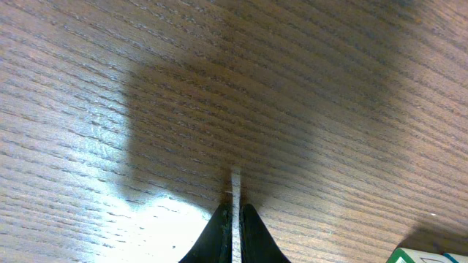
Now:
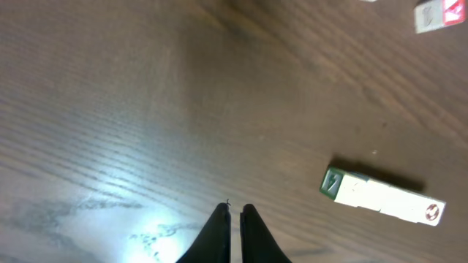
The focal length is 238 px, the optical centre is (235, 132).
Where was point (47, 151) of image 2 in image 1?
out of view
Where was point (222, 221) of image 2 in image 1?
on the gripper
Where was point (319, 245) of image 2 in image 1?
out of view
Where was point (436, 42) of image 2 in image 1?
out of view
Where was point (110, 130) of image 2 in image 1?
out of view
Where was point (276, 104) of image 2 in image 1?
[278, 103]
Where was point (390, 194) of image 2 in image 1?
out of view
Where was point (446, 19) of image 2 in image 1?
out of view
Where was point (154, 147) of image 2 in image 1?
out of view
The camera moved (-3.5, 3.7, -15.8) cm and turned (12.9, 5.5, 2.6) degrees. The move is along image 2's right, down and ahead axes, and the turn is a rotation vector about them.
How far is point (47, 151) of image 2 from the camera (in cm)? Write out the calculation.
Match in image 1: out of view, so can't triangulate
Depth ≈ 19.7 cm
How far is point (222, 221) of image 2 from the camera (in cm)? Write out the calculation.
Match in image 1: it moves with the camera, so can't triangulate
Depth ≈ 7.6 cm
